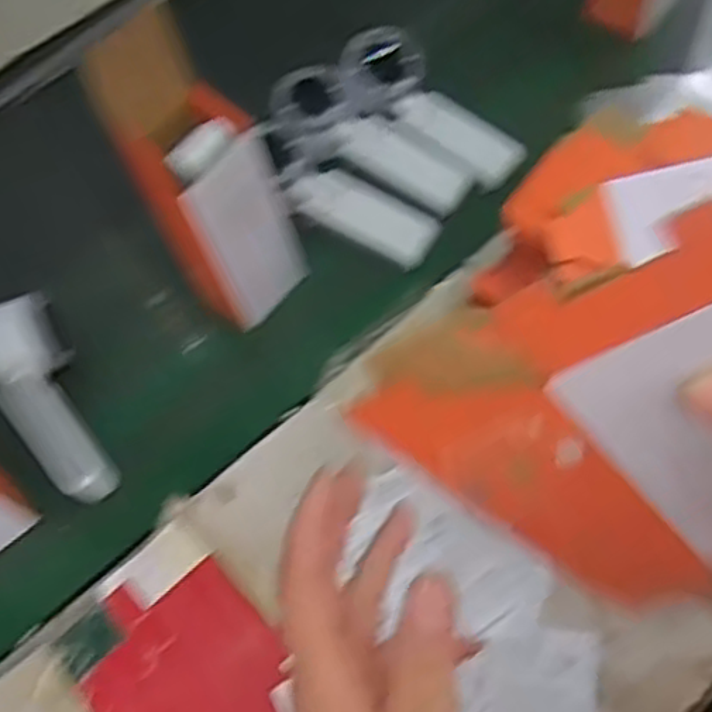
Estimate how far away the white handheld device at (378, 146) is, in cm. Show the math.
Edge pixels: (279, 79), (449, 213)
Actual size ≈ 17.7 cm
Size in pixels = √((449 - 279)² + (213 - 79)²) = 216 px
Focal length ≈ 870 px
Distance from the camera = focal length × actual size / size in pixels = 870 × 17.7 / 216 = 71.3 cm
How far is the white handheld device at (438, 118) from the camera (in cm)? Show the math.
Edge pixels: (352, 37), (501, 184)
Actual size ≈ 17.0 cm
Size in pixels = √((501 - 352)² + (184 - 37)²) = 209 px
Distance from the camera = focal length × actual size / size in pixels = 870 × 17.0 / 209 = 70.8 cm
